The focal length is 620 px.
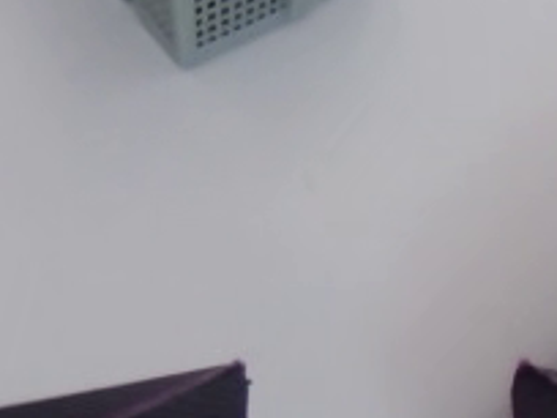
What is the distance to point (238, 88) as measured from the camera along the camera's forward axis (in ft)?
1.015

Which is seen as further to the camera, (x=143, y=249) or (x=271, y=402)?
(x=143, y=249)

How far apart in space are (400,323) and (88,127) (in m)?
0.175

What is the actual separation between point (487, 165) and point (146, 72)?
18.0cm

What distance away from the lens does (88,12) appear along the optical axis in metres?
0.326

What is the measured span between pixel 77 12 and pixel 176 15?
0.088 m

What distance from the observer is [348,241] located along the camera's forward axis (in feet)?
0.909

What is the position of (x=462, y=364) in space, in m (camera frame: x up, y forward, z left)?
(-0.068, 0.255, -0.079)

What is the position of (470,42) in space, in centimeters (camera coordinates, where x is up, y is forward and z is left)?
(9.5, 33.1, -10.7)

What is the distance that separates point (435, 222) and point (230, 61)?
0.133 meters

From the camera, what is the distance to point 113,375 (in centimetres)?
24.8

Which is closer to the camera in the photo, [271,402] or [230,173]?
[271,402]

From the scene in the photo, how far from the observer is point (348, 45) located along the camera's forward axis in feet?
1.062

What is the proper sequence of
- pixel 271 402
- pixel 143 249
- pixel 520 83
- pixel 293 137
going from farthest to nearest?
pixel 520 83, pixel 293 137, pixel 143 249, pixel 271 402

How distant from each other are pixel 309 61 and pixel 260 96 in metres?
0.034

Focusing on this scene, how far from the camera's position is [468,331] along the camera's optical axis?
261 millimetres

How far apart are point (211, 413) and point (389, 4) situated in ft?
0.953

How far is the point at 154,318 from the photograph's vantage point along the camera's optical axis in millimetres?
259

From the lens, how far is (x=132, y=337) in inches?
10.06

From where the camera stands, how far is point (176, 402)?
0.089 m

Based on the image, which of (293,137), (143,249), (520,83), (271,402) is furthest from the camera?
(520,83)

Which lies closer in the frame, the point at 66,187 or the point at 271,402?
the point at 271,402

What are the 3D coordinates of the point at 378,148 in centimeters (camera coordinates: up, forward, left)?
(2.9, 29.8, -4.8)
